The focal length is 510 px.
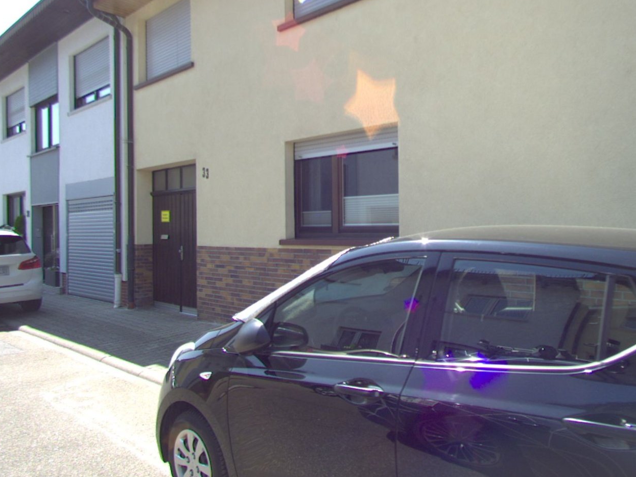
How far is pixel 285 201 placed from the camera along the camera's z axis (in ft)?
22.3

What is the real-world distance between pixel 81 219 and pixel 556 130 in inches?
413

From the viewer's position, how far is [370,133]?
588cm

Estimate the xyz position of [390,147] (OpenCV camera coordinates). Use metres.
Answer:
(0.83, -1.01, 5.70)

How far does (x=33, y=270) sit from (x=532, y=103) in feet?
30.0

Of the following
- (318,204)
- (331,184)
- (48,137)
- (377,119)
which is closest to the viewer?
(377,119)

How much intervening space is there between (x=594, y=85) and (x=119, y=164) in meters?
8.79

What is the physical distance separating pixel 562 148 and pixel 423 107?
153 centimetres

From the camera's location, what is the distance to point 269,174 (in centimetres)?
702

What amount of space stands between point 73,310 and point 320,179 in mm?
6298

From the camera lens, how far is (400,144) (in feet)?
18.2

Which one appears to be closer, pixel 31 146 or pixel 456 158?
pixel 456 158

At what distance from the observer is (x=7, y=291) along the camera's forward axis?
9427 mm

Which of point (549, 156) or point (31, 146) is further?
point (31, 146)

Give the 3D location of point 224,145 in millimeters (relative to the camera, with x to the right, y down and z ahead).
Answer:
(-1376, -1363, 7777)

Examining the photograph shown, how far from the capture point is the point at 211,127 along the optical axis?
8.02 meters

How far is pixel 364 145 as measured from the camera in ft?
19.5

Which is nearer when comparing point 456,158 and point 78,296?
point 456,158

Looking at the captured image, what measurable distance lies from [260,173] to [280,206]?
607mm

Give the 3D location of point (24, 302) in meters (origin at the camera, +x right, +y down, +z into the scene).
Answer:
(-5.16, 1.10, 9.71)

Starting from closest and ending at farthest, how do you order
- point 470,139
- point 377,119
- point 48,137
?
point 470,139, point 377,119, point 48,137

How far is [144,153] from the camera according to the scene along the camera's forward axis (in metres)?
9.74

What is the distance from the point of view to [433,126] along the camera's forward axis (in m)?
5.05
